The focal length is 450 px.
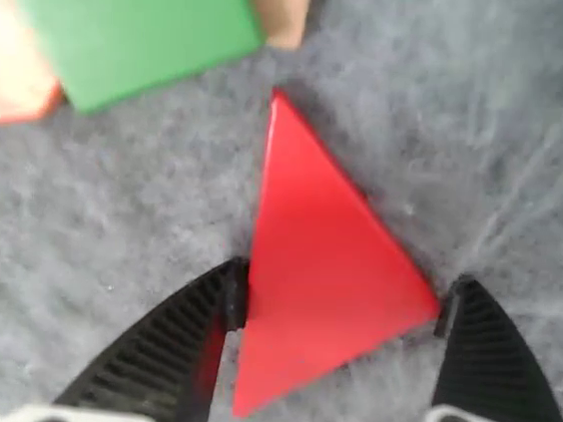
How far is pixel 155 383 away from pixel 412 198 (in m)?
0.067

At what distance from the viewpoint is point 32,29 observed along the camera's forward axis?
2.93 inches

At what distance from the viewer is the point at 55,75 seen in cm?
7.8

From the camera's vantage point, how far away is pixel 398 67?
9.2 cm

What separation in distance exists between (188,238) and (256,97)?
0.133ft

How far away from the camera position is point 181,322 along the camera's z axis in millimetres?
97

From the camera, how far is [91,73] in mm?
78

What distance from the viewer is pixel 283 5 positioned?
7.9 cm

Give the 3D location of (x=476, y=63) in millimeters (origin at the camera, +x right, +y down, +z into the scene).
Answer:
(39, -29, 91)

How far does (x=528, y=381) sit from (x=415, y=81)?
0.060 metres

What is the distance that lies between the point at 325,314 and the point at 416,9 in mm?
72

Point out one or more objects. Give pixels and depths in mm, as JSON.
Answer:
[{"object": "red triangle", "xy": [322, 283], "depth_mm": 111}]

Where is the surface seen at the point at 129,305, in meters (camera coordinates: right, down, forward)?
(-0.042, 0.026, 0.124)

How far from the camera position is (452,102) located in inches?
3.71

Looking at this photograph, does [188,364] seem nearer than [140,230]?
Yes

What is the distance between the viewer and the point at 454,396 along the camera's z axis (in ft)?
0.269

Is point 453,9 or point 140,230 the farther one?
point 140,230
